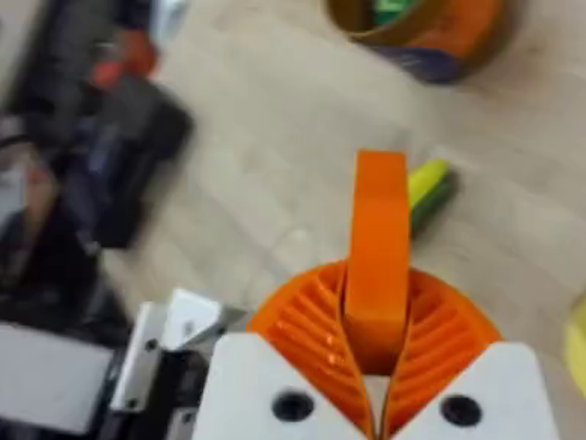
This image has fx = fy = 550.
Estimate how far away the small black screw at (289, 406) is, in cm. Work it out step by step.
Real span ≈ 1.1 cm
Edges: (273, 406), (314, 406)
Apparent span = 314 - 273 = 41 px
Depth = focal length * real span / apparent span = 550 * 1.1 / 41 = 14.8 cm
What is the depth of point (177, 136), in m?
0.795
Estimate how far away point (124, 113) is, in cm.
82.1
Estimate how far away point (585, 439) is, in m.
0.348
